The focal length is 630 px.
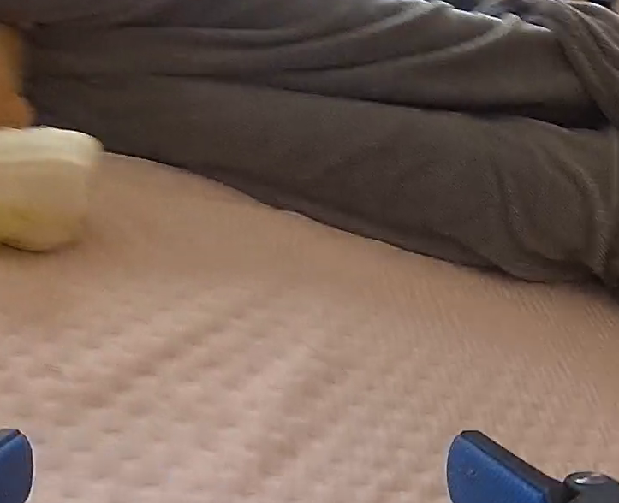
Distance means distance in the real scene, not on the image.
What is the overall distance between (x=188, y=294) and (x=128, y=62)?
27.3 cm

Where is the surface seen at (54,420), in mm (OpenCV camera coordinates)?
(-133, 88, 309)

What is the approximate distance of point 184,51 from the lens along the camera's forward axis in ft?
1.86

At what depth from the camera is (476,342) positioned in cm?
46.5

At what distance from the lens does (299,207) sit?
0.56m

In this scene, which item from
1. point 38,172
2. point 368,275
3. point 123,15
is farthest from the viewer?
point 123,15

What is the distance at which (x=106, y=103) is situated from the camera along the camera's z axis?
585 mm

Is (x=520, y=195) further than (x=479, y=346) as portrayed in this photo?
Yes

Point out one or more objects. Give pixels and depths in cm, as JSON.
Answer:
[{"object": "pink mat", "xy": [242, 334], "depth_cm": 40.6}]

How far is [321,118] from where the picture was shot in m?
0.55

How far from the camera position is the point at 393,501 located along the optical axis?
0.32 meters

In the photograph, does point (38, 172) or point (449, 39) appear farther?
point (449, 39)

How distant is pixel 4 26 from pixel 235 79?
0.827 feet

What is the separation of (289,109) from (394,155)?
0.327 feet

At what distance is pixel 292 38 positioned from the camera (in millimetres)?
566

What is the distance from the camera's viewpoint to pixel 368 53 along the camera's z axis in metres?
0.57

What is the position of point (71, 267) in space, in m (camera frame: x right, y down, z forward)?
(-0.163, 0.010, 0.420)

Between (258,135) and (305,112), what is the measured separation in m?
0.05
